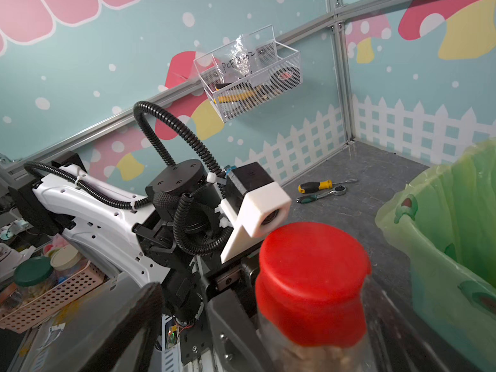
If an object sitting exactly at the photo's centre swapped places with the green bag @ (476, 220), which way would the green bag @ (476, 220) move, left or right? left
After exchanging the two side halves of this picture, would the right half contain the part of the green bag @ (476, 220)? no
